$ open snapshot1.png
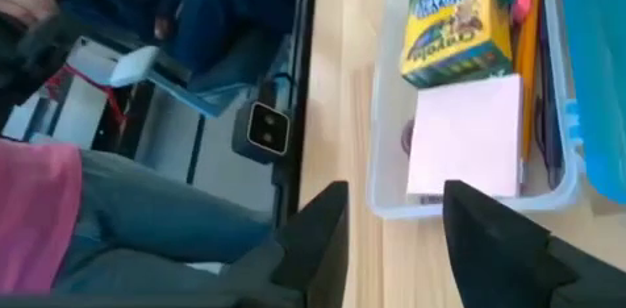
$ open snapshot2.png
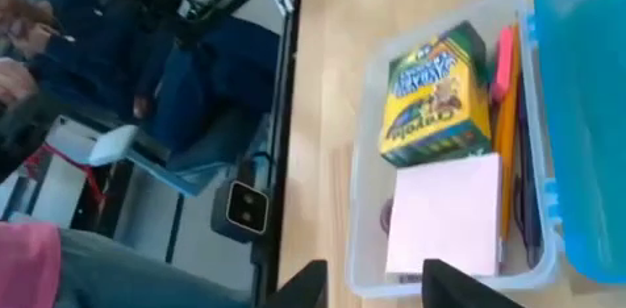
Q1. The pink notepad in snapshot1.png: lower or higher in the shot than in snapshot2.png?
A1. Higher.

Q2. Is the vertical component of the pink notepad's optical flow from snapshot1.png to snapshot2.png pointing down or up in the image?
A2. Down.

